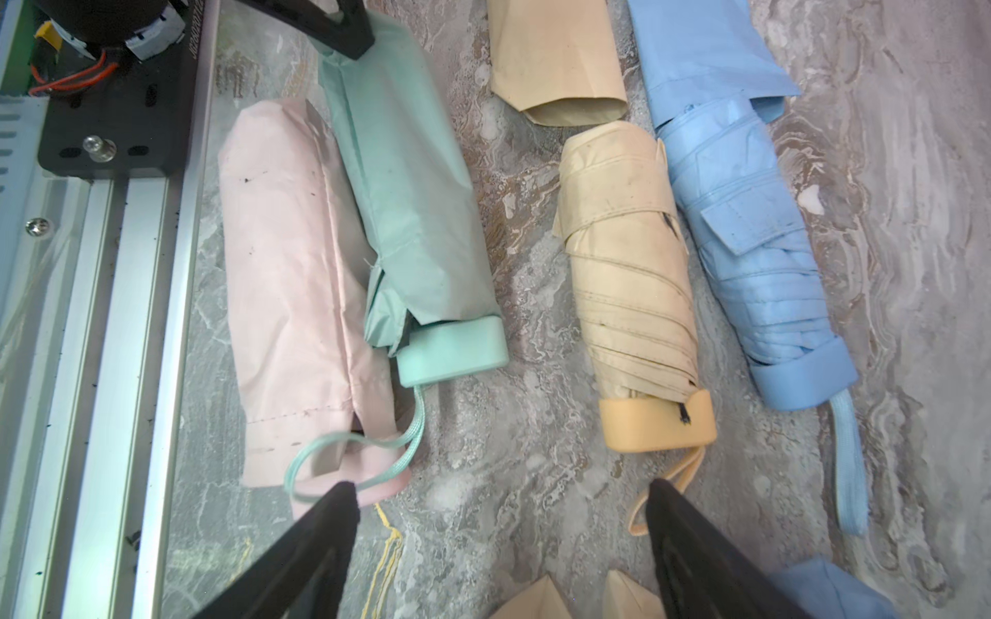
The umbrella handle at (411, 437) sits 0.084 meters from the gripper's fingertips.
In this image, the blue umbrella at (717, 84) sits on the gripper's right.
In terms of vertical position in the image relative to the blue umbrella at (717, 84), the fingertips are further down.
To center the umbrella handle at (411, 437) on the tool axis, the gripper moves 0.042 meters left and 0.040 meters down.
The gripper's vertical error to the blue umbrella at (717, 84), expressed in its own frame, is 0.106 meters up.
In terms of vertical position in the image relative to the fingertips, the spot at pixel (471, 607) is further down.
